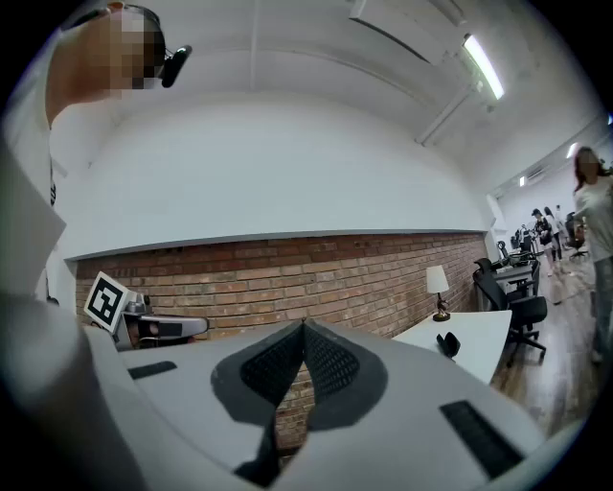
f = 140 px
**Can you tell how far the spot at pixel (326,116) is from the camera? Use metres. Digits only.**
1.058

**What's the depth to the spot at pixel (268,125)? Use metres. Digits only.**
0.863

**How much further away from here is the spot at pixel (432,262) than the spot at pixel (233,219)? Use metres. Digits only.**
0.422

